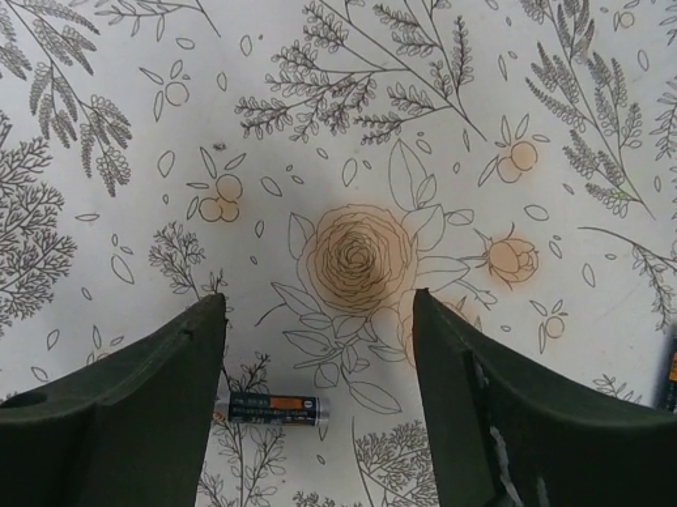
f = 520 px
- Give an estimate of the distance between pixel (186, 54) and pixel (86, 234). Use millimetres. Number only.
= 70
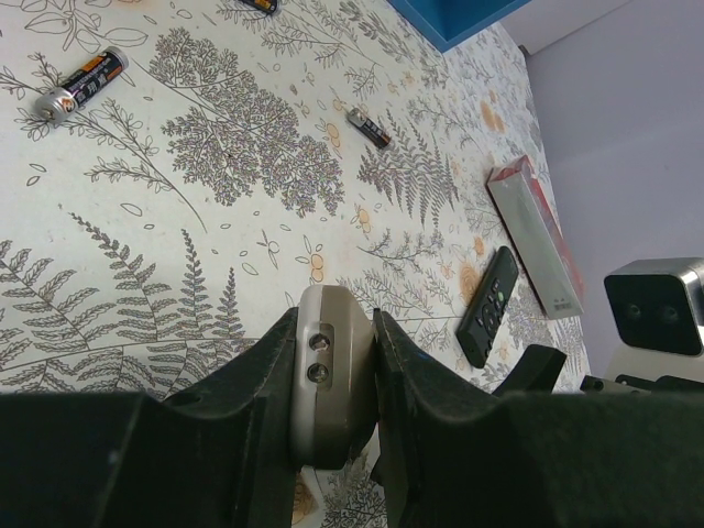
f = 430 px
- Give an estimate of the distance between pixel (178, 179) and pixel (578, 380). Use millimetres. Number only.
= 586
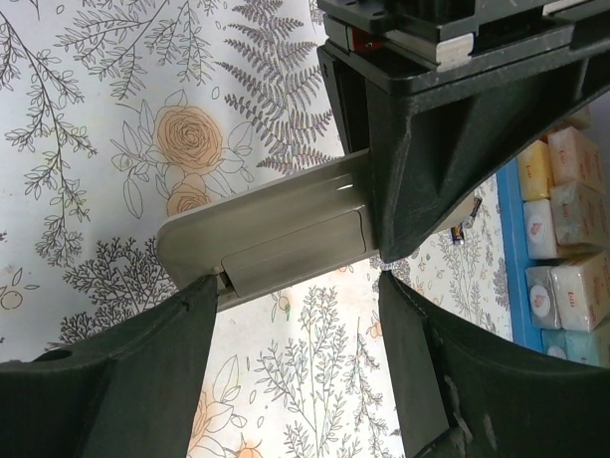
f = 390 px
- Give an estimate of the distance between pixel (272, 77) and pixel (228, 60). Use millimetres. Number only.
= 33
